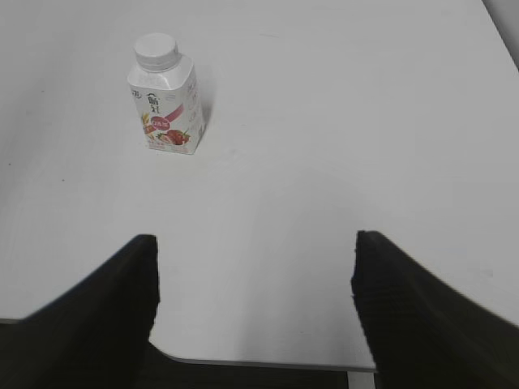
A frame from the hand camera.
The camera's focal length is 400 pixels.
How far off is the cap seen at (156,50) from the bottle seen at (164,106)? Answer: 2.0 inches
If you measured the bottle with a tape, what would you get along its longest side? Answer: 5.1 inches
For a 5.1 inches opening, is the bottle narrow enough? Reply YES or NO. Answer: YES
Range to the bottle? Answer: 15.2 inches
